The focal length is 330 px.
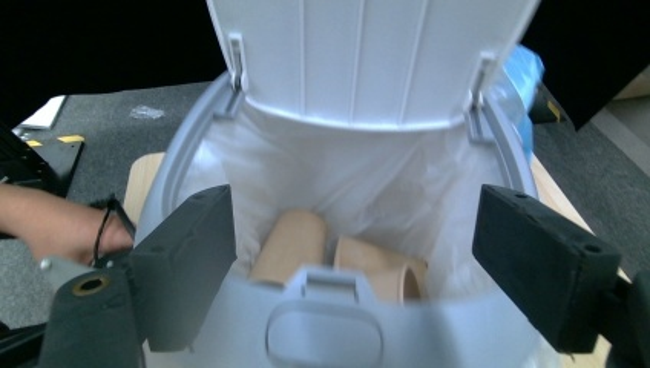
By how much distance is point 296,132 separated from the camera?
248 mm

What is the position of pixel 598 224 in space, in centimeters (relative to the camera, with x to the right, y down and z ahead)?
(97.7, 14.7, 117.8)

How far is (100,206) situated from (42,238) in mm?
57

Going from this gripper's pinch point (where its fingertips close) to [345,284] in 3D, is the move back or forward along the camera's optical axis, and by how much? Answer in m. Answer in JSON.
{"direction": "forward", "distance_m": 0.023}

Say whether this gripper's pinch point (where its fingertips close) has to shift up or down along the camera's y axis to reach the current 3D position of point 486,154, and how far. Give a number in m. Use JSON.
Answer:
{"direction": "up", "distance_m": 0.024}

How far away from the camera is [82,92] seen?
1343mm

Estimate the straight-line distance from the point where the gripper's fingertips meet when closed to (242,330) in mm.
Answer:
61

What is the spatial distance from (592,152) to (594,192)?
221 millimetres

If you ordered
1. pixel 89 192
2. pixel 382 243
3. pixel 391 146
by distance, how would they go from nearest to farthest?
pixel 391 146
pixel 382 243
pixel 89 192

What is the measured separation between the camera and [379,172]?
0.276 m

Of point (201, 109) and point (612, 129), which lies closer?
point (201, 109)

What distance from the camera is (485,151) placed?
19.4 centimetres

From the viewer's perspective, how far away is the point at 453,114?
0.695 feet

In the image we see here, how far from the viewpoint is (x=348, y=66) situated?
200mm

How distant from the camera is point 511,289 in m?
0.080

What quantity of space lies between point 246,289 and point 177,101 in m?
1.618

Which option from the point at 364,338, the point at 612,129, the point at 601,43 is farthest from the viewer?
the point at 612,129

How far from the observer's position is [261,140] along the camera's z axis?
0.799 feet

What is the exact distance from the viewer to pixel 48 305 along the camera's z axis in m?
1.009

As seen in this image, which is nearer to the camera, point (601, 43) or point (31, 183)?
point (601, 43)

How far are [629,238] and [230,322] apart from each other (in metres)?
1.500

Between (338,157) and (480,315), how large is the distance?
17.4 centimetres

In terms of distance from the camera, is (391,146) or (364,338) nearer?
(364,338)

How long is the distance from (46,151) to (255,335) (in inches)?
66.02

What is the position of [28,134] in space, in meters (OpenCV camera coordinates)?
(-1.281, -0.213, 1.431)

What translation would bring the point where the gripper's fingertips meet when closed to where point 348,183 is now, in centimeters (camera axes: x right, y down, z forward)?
(1.2, -0.7, 17.9)

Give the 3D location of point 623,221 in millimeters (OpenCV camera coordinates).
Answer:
(1068, 137, 1182)
